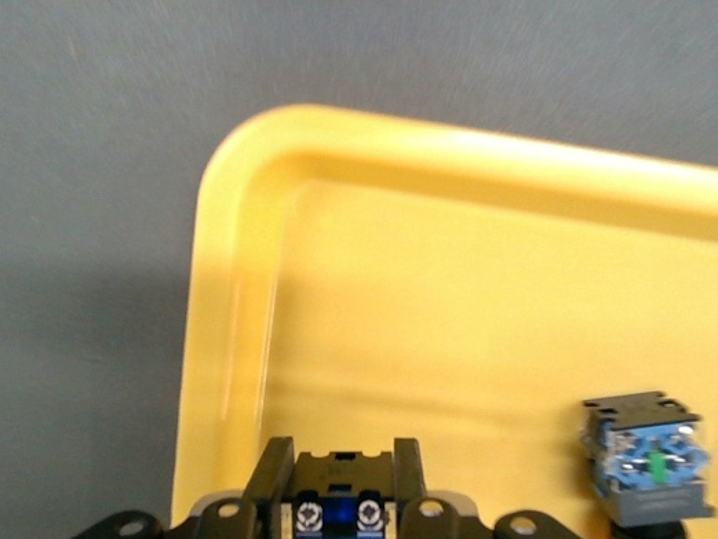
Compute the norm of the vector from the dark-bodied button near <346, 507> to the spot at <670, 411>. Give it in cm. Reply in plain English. Looks like 13.3 cm.
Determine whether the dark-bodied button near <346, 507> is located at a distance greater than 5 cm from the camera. Yep
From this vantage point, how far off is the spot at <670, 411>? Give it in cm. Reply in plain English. I'd say 19.2 cm.
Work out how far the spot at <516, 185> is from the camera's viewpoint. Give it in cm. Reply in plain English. Its depth is about 18.5 cm.
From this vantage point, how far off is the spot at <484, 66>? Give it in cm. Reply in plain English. 20.0 cm from the camera.
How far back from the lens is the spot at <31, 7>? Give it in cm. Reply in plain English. Its depth is about 20.6 cm.
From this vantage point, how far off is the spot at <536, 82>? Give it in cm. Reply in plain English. Maybe 19.9 cm.
